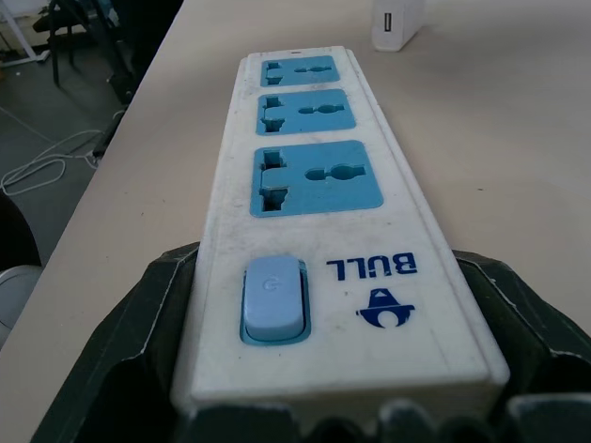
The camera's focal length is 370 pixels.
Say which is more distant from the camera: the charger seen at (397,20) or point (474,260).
the charger seen at (397,20)

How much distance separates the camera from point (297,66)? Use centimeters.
15.7 cm

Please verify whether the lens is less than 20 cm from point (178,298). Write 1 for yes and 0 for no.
1

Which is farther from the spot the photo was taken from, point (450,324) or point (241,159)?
point (241,159)

